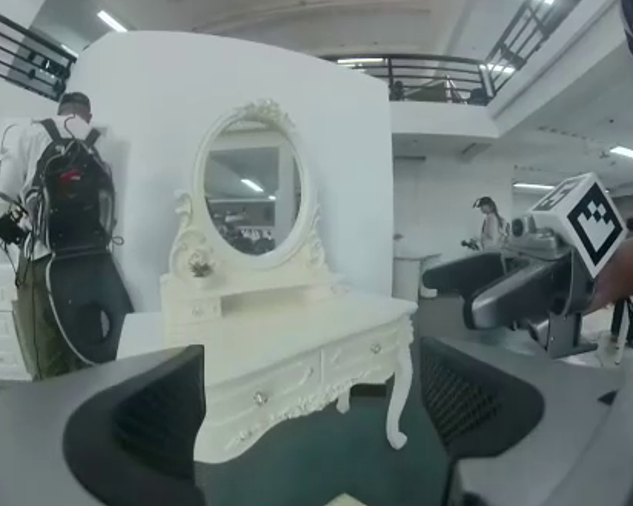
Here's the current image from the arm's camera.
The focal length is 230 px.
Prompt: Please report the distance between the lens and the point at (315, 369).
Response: Maybe 2.0 ft.

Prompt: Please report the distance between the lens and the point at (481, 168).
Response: Maybe 11.3 ft.

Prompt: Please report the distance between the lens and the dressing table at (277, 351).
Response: Maybe 1.7 ft.

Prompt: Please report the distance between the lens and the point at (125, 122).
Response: Maybe 4.9 ft.

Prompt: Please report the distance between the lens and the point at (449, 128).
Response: Maybe 7.8 ft.

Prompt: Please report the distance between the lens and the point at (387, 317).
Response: Maybe 2.4 ft.

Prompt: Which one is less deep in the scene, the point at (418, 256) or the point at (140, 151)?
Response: The closer one is the point at (140, 151).

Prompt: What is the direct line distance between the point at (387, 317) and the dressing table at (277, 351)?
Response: Looks like 1.3 ft.

